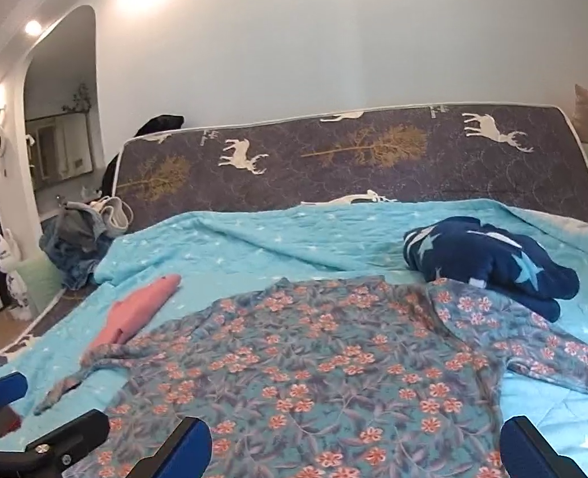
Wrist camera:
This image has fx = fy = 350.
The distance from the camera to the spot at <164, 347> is 45.5 centimeters.
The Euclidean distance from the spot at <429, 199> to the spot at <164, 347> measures 82.9 centimeters.
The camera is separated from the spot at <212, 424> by 28.5 centimeters.
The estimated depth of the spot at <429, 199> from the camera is 98.6 centimeters.
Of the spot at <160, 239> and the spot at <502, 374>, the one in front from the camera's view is the spot at <502, 374>.
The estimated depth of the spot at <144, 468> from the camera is 7.3 centimeters.
